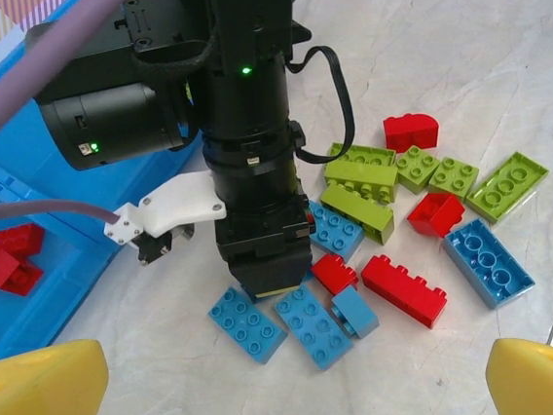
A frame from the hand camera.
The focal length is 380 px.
From which side of the photo should a sideways-moving cover start so that the light blue brick at pixel (235,314) stays visible longer than the long green brick at pixel (518,175), right or left?
a) right
b) left
Answer:
a
To get rid of the long green brick at pixel (518,175) with a single half-width crop, which side should I cut away, left or right?
a) right
b) left
Answer:
a
If this image were rotated 180 degrees, which side of the gripper would the light blue brick at pixel (235,314) be on, left or right?
a) right
b) left
Answer:
a
